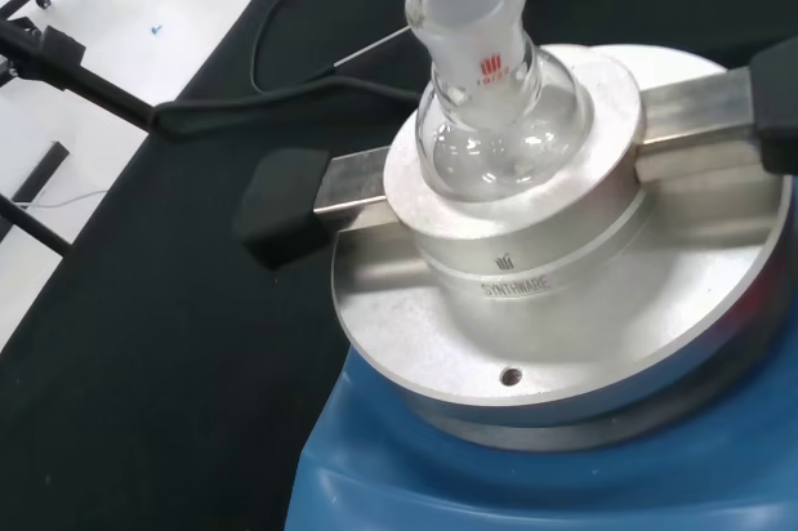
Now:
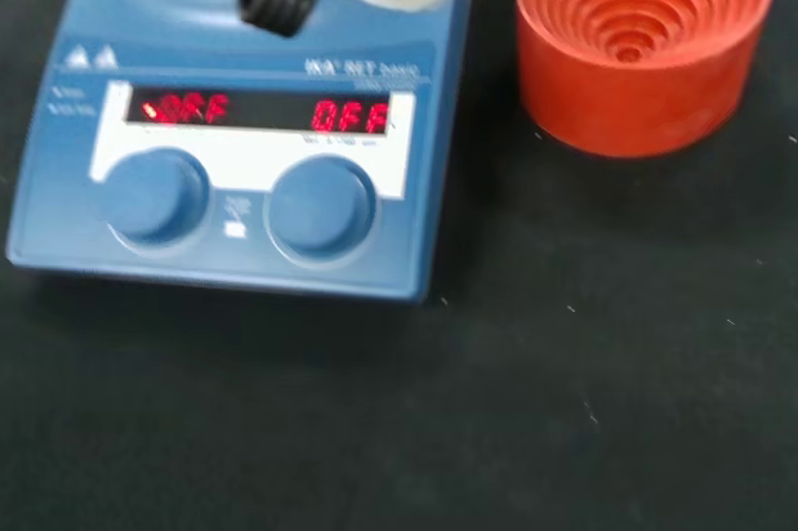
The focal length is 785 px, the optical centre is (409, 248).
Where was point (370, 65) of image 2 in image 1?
out of view
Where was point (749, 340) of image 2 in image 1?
out of view
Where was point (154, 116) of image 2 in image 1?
out of view
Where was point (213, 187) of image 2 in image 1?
out of view
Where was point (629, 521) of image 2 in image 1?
out of view
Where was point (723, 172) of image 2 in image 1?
out of view
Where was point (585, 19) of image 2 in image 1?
out of view
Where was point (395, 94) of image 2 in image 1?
out of view
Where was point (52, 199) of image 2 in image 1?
out of view
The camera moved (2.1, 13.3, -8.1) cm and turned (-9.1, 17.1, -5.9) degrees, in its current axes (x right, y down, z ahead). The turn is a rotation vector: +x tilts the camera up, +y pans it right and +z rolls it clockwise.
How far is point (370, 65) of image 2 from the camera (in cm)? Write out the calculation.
Match in image 1: out of view, so can't triangulate
Depth ≈ 28.3 cm
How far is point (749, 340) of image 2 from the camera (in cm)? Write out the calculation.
Match in image 1: out of view, so can't triangulate
Depth ≈ 27.0 cm
